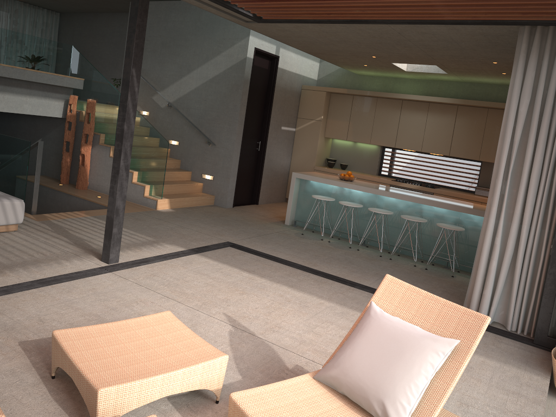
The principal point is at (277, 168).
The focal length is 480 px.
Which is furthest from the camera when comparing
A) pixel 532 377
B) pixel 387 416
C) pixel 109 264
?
pixel 109 264

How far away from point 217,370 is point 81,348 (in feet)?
2.52

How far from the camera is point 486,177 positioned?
8.90 meters

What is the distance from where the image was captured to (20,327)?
11.1ft

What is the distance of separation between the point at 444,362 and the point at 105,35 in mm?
14709

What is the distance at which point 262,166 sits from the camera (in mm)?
9581

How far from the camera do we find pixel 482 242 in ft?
16.1

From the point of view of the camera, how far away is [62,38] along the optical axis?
15971mm

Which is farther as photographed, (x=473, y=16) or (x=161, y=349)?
(x=473, y=16)

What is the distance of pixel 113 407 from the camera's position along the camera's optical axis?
2346mm

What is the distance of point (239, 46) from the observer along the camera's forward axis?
28.5ft

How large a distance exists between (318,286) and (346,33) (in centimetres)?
326

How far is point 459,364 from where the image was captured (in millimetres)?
2438

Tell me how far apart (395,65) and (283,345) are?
19.4ft

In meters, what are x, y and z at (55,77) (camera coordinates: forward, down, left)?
(8.35, -1.58, 3.88)

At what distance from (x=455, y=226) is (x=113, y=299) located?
462 centimetres

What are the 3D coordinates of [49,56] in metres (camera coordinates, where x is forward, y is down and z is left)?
(8.42, -1.97, 4.01)

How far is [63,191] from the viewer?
27.0 ft

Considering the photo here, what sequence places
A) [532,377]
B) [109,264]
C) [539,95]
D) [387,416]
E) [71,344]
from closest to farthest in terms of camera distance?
[387,416], [71,344], [532,377], [539,95], [109,264]

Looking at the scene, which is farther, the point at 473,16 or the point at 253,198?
the point at 253,198

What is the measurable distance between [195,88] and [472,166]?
551 centimetres

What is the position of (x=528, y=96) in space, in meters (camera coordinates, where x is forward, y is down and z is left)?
(4.60, -0.68, -2.40)

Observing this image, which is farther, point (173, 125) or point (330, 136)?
point (330, 136)
